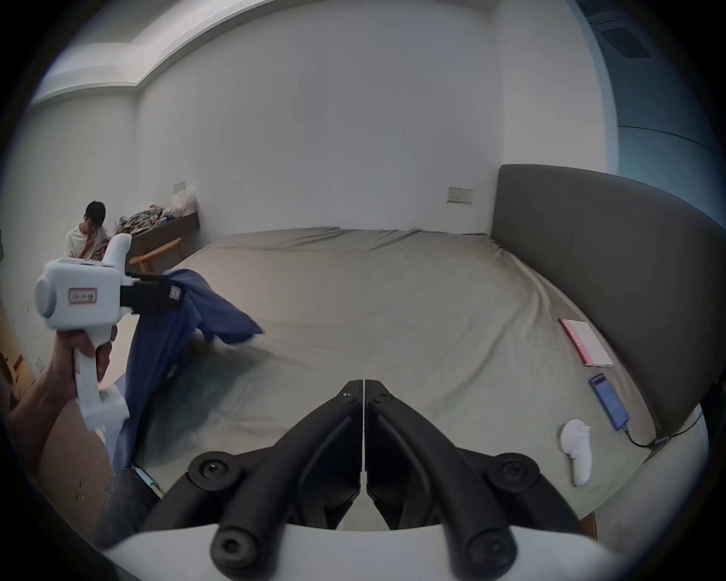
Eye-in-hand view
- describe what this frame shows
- A fisheye view over a bed in a white-walled room, with a black two-finger gripper at the bottom and a hand on the left using a white handheld gripper to hold blue cloth.
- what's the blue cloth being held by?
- the white handheld gripper on the left
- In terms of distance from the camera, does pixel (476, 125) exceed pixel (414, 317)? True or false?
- true
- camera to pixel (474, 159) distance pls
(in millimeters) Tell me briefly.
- Pixel (474, 159) sits about 1072 mm away.
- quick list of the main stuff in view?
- bed, headboard, blue cloth, handheld gripper, phone, red and white book or box, white device, seated person
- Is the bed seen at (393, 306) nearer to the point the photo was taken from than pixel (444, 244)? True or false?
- true
